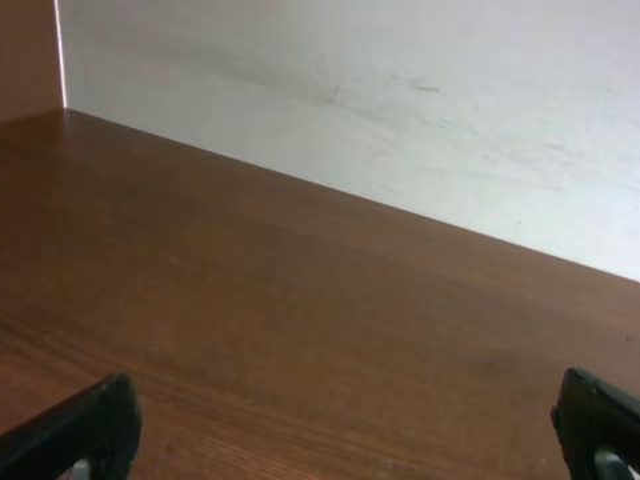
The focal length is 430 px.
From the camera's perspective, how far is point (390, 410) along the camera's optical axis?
312 mm

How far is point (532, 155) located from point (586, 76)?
0.354 feet

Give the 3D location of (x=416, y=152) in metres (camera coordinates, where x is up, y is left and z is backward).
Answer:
(0.120, -0.133, -0.586)

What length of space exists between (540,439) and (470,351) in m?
0.09

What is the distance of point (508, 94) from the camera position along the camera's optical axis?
0.52 meters

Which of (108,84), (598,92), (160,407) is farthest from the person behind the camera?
(108,84)

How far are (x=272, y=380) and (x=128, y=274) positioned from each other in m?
0.17

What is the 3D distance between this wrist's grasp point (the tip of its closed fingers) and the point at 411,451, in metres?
0.23

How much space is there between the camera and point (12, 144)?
55.8 centimetres

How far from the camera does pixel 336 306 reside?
40.4 centimetres

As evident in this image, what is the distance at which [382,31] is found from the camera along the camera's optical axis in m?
0.53

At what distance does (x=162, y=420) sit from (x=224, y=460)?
4.8 cm

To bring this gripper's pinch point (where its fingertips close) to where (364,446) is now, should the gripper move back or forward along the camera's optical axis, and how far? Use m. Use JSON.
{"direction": "forward", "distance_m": 0.187}

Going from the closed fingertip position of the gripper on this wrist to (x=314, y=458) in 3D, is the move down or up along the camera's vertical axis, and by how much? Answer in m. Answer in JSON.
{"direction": "down", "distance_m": 0.102}

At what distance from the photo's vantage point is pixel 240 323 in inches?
14.23

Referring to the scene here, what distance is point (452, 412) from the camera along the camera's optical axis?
1.048 ft

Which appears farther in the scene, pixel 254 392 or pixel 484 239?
pixel 484 239

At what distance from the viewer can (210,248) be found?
44.5cm

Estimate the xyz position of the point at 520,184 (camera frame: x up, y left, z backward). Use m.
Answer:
(0.075, -0.271, -0.566)

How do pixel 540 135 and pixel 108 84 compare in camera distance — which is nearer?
pixel 540 135

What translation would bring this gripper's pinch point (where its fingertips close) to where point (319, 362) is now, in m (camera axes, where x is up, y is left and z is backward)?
(-0.062, 0.006, -0.245)

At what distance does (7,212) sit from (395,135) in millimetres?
443

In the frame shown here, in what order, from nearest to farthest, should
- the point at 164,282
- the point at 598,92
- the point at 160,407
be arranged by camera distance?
the point at 160,407
the point at 164,282
the point at 598,92

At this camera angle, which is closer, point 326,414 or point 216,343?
point 326,414

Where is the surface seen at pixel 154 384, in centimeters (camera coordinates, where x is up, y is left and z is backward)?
(-9.6, 11.0, -29.5)

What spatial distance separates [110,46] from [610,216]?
0.74 metres

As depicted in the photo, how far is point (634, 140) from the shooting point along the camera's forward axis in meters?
0.51
